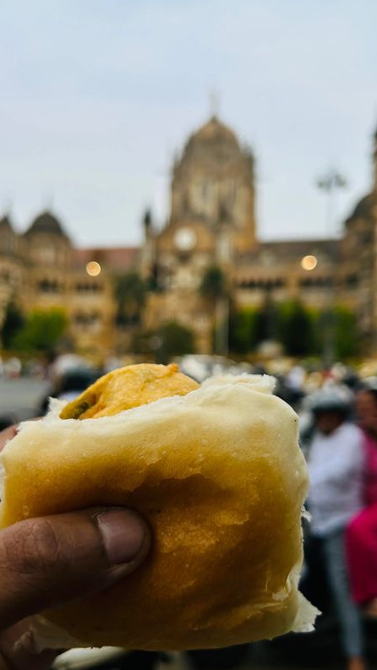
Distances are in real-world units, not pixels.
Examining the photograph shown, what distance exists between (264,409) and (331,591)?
369 cm

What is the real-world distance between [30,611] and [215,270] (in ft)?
225

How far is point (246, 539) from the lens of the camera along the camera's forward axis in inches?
57.8

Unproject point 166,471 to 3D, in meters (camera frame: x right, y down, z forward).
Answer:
(-0.05, 0.29, 1.45)

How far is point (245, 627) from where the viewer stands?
1564 millimetres

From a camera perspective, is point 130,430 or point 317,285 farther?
point 317,285

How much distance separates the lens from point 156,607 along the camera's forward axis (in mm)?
1504

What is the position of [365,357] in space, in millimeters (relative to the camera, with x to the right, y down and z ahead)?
(15556, 2006, 60596)

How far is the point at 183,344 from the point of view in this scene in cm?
6237

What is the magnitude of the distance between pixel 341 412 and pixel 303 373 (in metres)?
22.6

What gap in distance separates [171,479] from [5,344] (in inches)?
2713

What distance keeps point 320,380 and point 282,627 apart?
19.2 meters

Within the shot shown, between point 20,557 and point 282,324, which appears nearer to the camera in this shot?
point 20,557

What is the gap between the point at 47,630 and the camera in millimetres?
1591

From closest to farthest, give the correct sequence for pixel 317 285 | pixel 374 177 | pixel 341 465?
pixel 341 465, pixel 374 177, pixel 317 285

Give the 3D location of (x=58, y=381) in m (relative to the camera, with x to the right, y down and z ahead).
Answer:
(-1.16, 0.42, 6.18)

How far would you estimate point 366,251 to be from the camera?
67.9m

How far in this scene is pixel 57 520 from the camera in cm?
140

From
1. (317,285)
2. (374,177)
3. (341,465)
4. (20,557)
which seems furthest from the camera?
(317,285)

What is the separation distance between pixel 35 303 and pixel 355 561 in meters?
77.3

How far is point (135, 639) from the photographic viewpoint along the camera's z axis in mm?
1572

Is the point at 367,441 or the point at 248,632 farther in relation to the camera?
the point at 367,441

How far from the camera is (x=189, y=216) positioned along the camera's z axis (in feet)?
246
